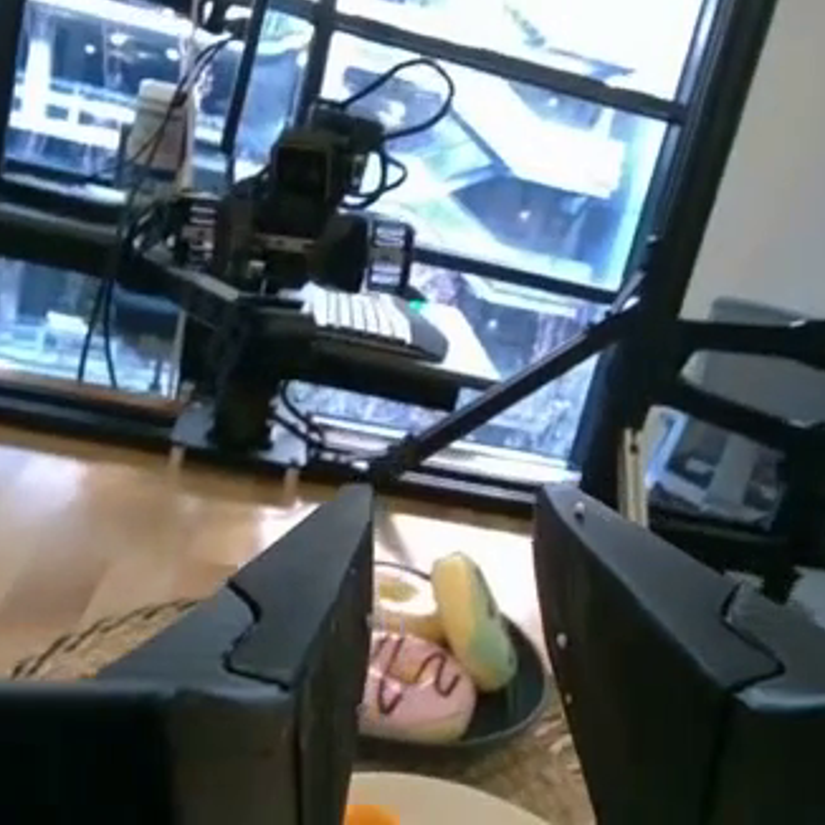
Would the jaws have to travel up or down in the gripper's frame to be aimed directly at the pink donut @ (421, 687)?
down
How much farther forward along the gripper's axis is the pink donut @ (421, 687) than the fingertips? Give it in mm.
255
